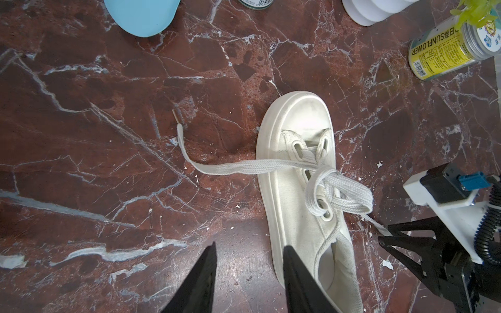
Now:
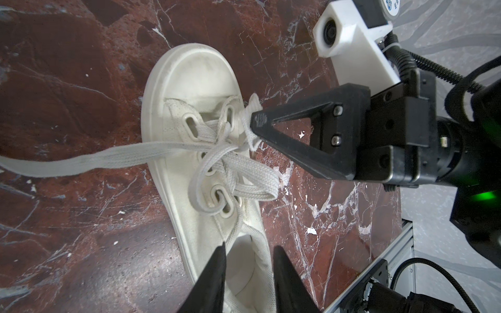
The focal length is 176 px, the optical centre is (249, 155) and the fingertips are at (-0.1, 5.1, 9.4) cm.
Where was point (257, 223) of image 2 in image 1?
[346, 233]
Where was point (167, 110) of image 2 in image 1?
[282, 138]
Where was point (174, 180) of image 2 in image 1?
[282, 188]
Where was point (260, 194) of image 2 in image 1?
[354, 208]
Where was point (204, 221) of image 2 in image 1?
[307, 221]
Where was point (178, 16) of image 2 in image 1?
[285, 70]
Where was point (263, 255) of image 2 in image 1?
[349, 264]
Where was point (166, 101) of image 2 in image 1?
[283, 131]
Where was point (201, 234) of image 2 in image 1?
[302, 232]
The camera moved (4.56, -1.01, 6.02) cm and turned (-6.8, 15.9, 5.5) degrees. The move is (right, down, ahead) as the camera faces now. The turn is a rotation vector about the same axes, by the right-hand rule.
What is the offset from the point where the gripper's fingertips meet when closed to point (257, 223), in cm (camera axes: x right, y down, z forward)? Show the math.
In image 1: (346, 233)
Lens distortion: small
Without the rotation = (346, 233) rotated by (6.8, -15.9, -5.5) degrees = (292, 197)
Disparity in x = 292 - 257 = 35 px
Pixels from centre = 292 - 249 = 43 px
Depth = (focal length * move right - pixels from centre * move ahead) / disparity = (176 * 4.56 - 43 * 6.02) / 35 = (802.56 - 258.86) / 35 = 543.7 / 35 = 15.5 cm
Right of the camera ≈ 0.7 cm
Down from the camera ≈ 5.6 cm
Offset = (right, down, depth) - fingertips = (0.7, 5.6, 15.5) - (-0.1, 5.1, 9.4) = (0.8, 0.5, 6.1) cm
Would the fingertips close on that exact spot? no
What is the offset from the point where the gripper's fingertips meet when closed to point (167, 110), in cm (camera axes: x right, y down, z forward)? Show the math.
In image 1: (282, 138)
Lens distortion: small
Without the rotation = (282, 138) rotated by (6.8, -15.9, -5.5) degrees = (230, 116)
Disparity in x = 230 - 167 = 63 px
Pixels from centre = 230 - 249 = -19 px
Depth = (focal length * move right - pixels from centre * move ahead) / disparity = (176 * 4.56 - (-19) * 6.02) / 63 = (802.56 - (-114.38)) / 63 = 916.94 / 63 = 14.6 cm
Right of the camera ≈ -6.8 cm
Down from the camera ≈ -3.5 cm
Offset = (right, down, depth) - fingertips = (-6.8, -3.5, 14.6) - (-0.1, 5.1, 9.4) = (-6.7, -8.6, 5.2) cm
Would the fingertips close on that exact spot? no
